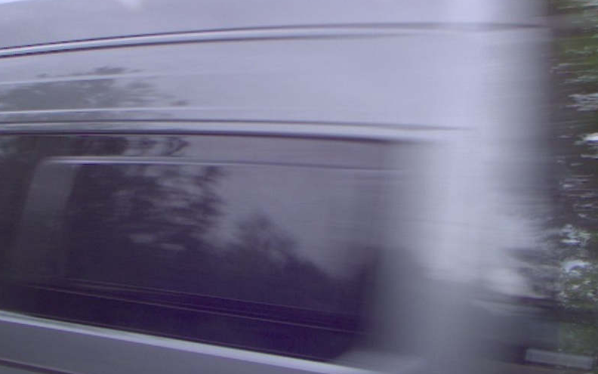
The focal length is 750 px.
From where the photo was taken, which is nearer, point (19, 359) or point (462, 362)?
point (462, 362)

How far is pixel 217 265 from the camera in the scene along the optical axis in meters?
2.28

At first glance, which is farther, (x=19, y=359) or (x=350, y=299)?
(x=19, y=359)

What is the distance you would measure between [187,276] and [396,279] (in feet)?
2.10

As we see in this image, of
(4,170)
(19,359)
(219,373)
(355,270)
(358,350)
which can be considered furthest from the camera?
(4,170)

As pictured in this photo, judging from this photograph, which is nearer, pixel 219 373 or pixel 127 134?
pixel 219 373

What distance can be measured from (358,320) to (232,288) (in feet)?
1.28

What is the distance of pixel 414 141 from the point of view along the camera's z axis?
2257 millimetres

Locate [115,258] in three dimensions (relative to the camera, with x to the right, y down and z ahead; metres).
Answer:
(-0.63, 0.23, 2.50)

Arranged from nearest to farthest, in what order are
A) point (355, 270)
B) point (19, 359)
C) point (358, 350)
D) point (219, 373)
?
point (358, 350)
point (355, 270)
point (219, 373)
point (19, 359)

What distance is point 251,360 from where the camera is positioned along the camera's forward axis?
2.21 metres

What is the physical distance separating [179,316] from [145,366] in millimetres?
193

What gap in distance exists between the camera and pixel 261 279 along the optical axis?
7.30ft

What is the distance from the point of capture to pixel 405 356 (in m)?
2.04

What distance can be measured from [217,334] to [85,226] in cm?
69

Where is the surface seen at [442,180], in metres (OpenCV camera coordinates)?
(0.41, -0.01, 2.19)

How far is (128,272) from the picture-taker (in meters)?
2.50

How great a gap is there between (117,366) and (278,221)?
74 cm

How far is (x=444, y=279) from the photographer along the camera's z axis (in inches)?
82.3

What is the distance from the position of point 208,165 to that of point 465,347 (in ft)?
3.53

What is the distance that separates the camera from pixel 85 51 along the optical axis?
3.08 m

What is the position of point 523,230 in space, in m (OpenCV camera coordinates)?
(0.68, 0.13, 2.30)

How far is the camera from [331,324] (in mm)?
2195
